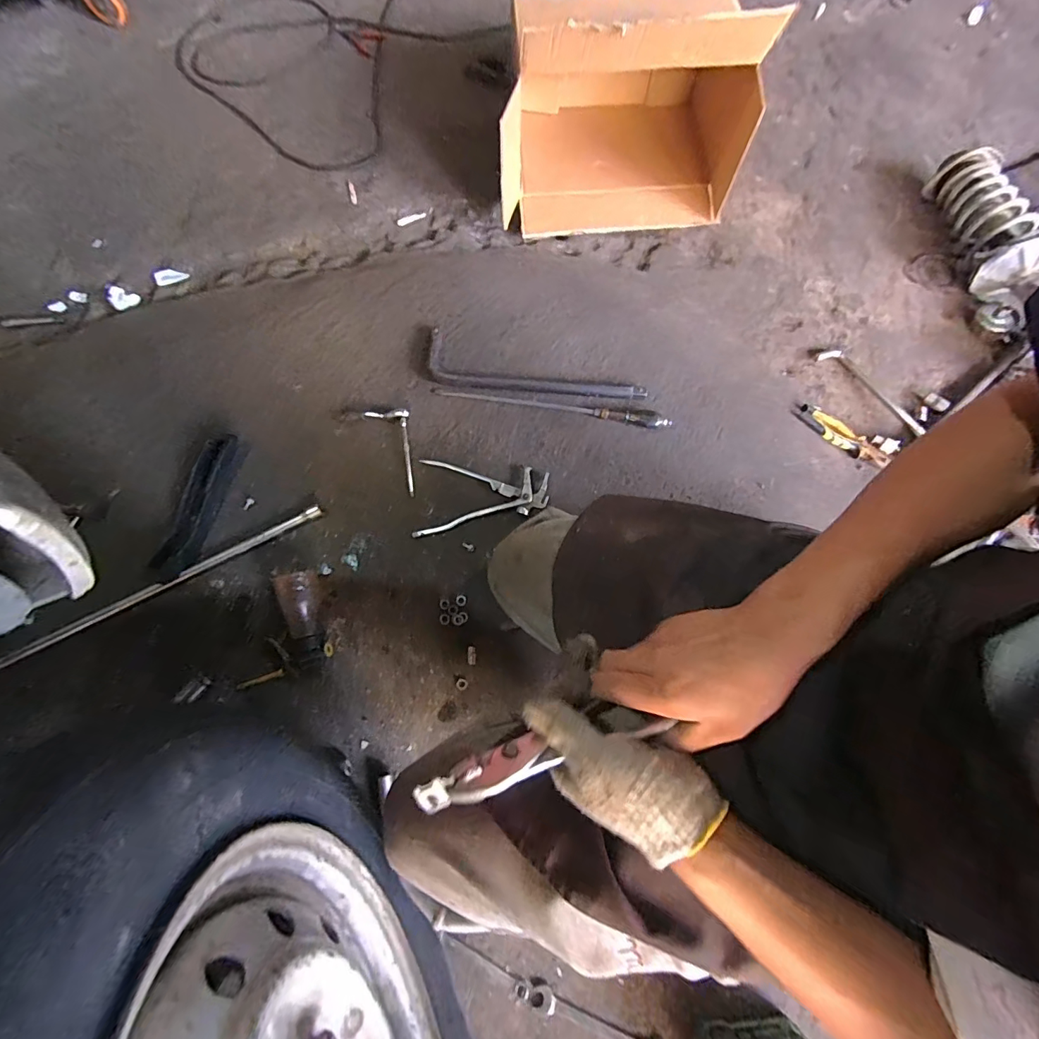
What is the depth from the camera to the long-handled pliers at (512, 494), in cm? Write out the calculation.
Edge pixels: (419, 464), (548, 472)
Real size across the line of sight: about 22.7 cm
Apparent size = sqrt((548 - 419)^2 + (472 - 464)^2) = 129 px
Focal length: about 460 px
Distance = focal length * real size / apparent size = 460 * 22.7 / 129 = 80.9 cm
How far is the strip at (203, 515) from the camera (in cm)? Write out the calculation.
Edge pixels: (231, 432), (166, 580)
Real size across the line of sight: about 29.1 cm
Apparent size = sqrt((231 - 166)^2 + (580 - 432)^2) = 162 px
Distance = focal length * real size / apparent size = 460 * 29.1 / 162 = 82.6 cm
